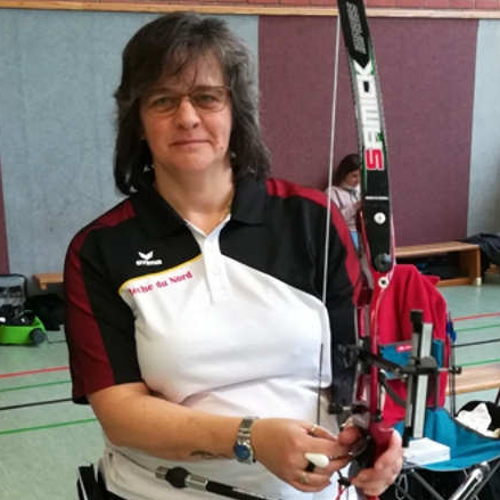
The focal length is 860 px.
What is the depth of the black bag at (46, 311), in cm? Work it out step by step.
Edge pixels: (47, 292), (47, 330)
Physical size ≈ 24.1 cm
Size in pixels = 330 - 292 = 38 px
Distance = focal length × physical size / size in pixels = 860 × 24.1 / 38 = 545.4 cm
